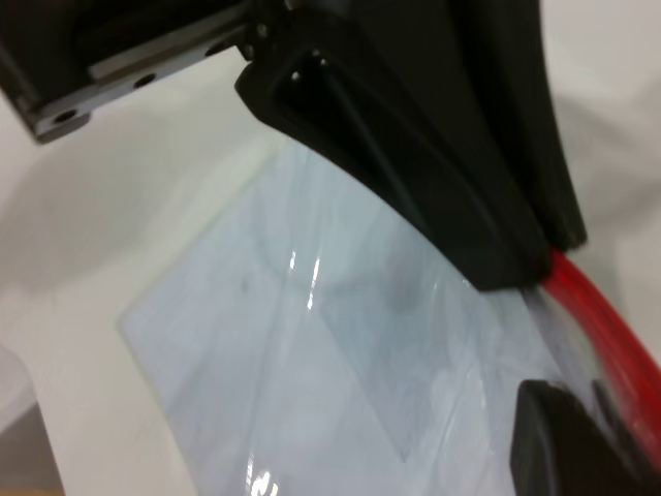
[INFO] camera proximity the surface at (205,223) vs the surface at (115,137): The surface at (205,223).
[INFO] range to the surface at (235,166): 342 mm.
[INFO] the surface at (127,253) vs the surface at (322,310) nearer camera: The surface at (322,310).
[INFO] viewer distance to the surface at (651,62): 257 mm.
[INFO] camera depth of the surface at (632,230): 240 mm.
